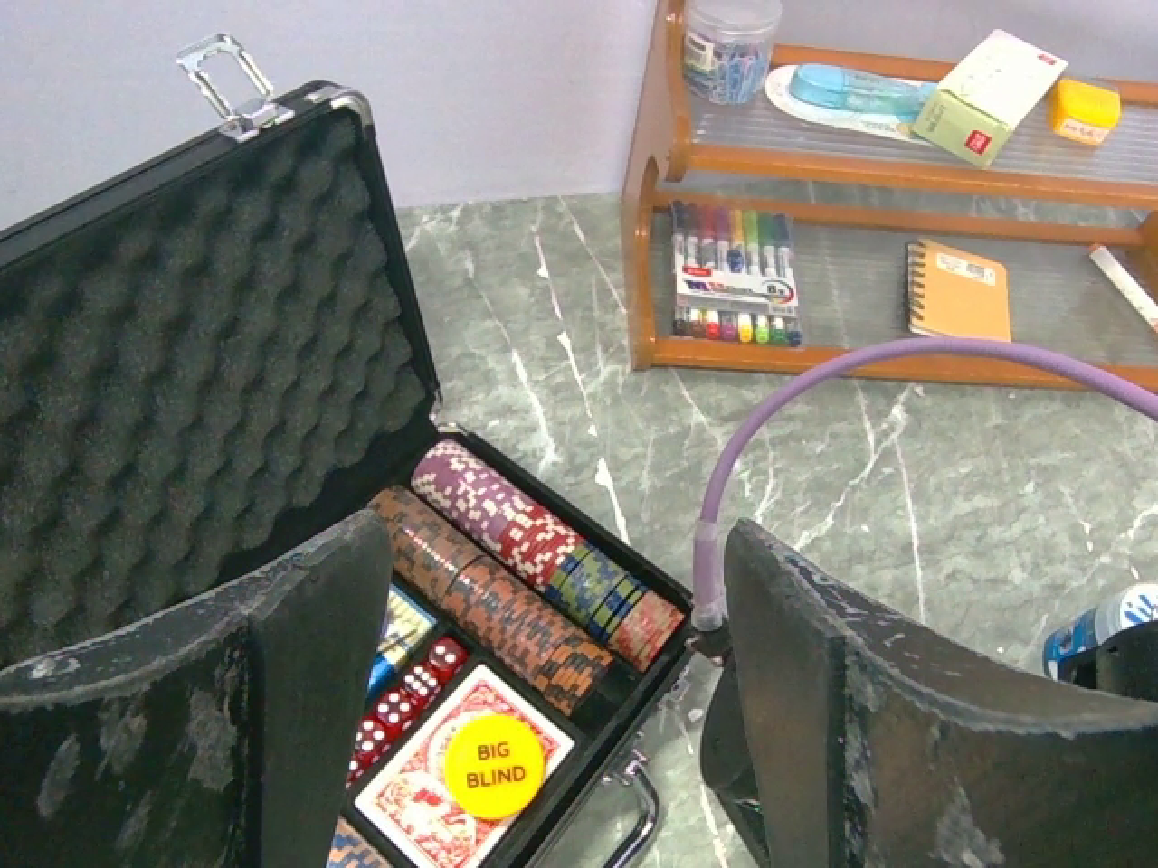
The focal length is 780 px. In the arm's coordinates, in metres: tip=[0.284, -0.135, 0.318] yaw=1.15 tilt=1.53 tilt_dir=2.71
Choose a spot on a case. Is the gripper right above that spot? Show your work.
Case: at (134, 393)
Going straight down, the gripper lands at: (499, 825)
Error right in the picture ≈ -0.171 m
Error up in the picture ≈ 0.138 m
Picture right, in the arm's axes = (cos(yaw), sin(yaw)) = (cos(1.15), sin(1.15)) = (0.408, 0.913)
Picture up, in the arm's axes = (-sin(yaw), cos(yaw)) = (-0.913, 0.408)
Move = error right × picture right + error up × picture up = -0.171 × (0.408, 0.913) + 0.138 × (-0.913, 0.408) = (-0.196, -0.100) m
Target = tip + move = (0.284, -0.135) + (-0.196, -0.100) = (0.088, -0.235) m
Length of the move = √((-0.196)² + (-0.100)²) = 0.220 m
Lined up (within 0.02 m)? 0.220 ≥ 0.02, so no
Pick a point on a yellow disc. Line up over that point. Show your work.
Yellow disc: at (496, 764)
Going straight down, the gripper lands at: (499, 825)
Error right in the picture ≈ -0.004 m
Error up in the picture ≈ 0.026 m
Picture right, in the arm's axes = (cos(yaw), sin(yaw)) = (cos(1.15), sin(1.15)) = (0.408, 0.913)
Picture up, in the arm's axes = (-sin(yaw), cos(yaw)) = (-0.913, 0.408)
Move = error right × picture right + error up × picture up = -0.004 × (0.408, 0.913) + 0.026 × (-0.913, 0.408) = (-0.025, 0.007) m
Target = tip + move = (0.284, -0.135) + (-0.025, 0.007) = (0.259, -0.128) m
Length of the move = √((-0.025)² + 0.007²) = 0.026 m
Lined up before the move (within 0.02 m)? 0.026 ≥ 0.02, so no
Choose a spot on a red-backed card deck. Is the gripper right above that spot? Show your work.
Red-backed card deck: at (433, 830)
Going straight down, the gripper lands at: (499, 825)
Error right in the picture ≈ -0.031 m
Error up in the picture ≈ -0.003 m
Picture right, in the arm's axes = (cos(yaw), sin(yaw)) = (cos(1.15), sin(1.15)) = (0.408, 0.913)
Picture up, in the arm's axes = (-sin(yaw), cos(yaw)) = (-0.913, 0.408)
Move = error right × picture right + error up × picture up = -0.031 × (0.408, 0.913) + (-0.003) × (-0.913, 0.408) = (-0.010, -0.030) m
Target = tip + move = (0.284, -0.135) + (-0.010, -0.030) = (0.274, -0.165) m
Length of the move = √((-0.010)² + (-0.030)²) = 0.032 m
Lined up (within 0.02 m)? 0.032 ≥ 0.02, so no
